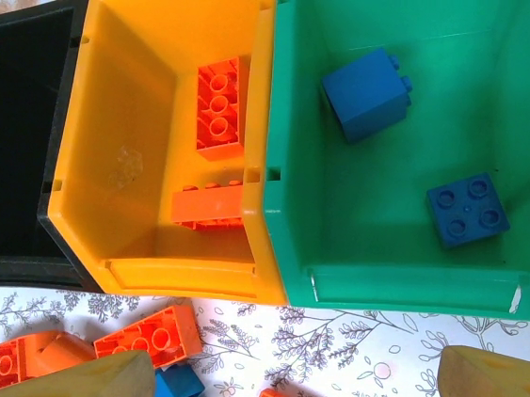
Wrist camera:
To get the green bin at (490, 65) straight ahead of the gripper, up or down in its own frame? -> up
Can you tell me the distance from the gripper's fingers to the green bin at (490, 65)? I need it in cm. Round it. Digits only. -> 21
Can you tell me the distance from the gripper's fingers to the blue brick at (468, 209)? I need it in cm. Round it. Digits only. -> 13
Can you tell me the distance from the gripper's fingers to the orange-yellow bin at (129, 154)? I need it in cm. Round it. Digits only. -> 19
